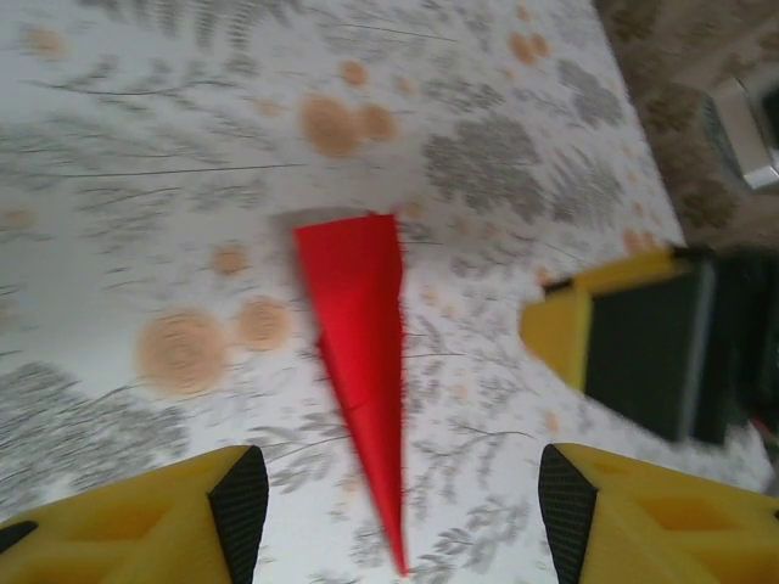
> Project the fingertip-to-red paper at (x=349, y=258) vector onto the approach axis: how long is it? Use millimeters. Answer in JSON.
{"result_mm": 183}
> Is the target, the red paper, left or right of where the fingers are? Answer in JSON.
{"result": "left"}
